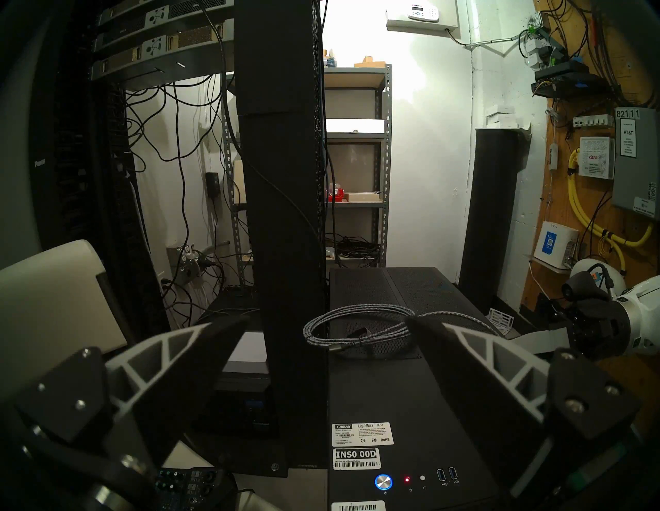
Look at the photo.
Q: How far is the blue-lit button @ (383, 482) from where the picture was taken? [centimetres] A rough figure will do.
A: 22 centimetres
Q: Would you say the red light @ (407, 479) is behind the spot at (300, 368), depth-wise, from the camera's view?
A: No
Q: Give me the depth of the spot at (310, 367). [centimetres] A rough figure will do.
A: 61 centimetres
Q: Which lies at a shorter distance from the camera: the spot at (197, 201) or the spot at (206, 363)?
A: The spot at (206, 363)
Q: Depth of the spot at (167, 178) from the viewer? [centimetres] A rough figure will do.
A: 120 centimetres
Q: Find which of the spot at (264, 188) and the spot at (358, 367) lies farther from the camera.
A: The spot at (264, 188)
